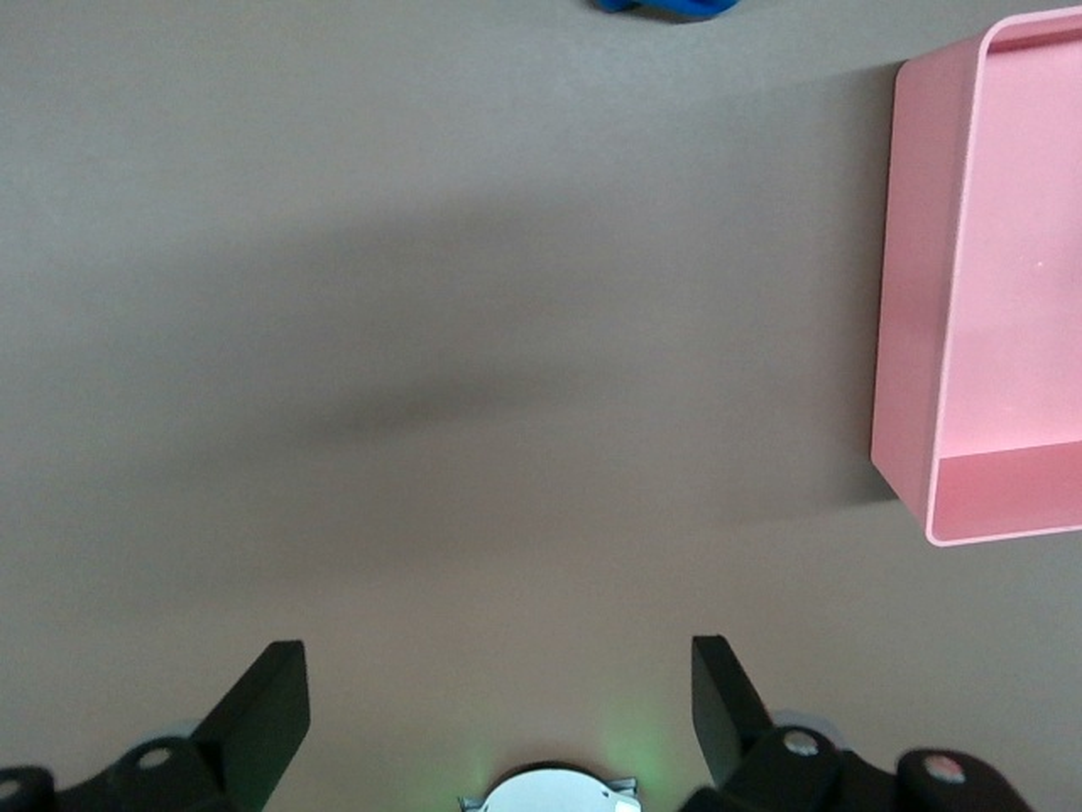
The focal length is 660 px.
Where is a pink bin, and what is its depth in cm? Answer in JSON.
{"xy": [978, 376], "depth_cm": 50.8}
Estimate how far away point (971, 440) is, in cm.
53.0
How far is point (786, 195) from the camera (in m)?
0.46
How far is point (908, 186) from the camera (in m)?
0.42
